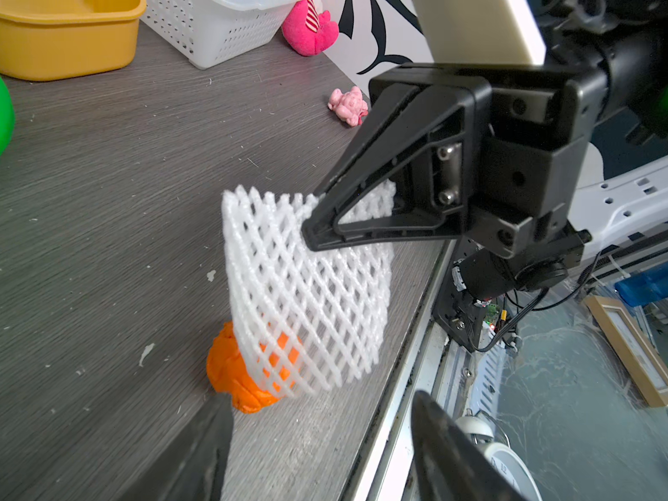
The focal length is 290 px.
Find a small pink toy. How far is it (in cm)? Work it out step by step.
Position in the image: (348, 104)
Endpoints: (338, 117), (361, 91)
Span in the image = sqrt((361 - 338)^2 + (117 - 91)^2) = 35 px
Actual span: about 6.0 cm
Distance from the camera = focal length * actual span / span in the image = 290 * 6.0 / 35 = 49.7 cm
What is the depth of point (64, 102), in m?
0.273
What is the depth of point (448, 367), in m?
0.339
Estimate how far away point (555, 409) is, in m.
0.391
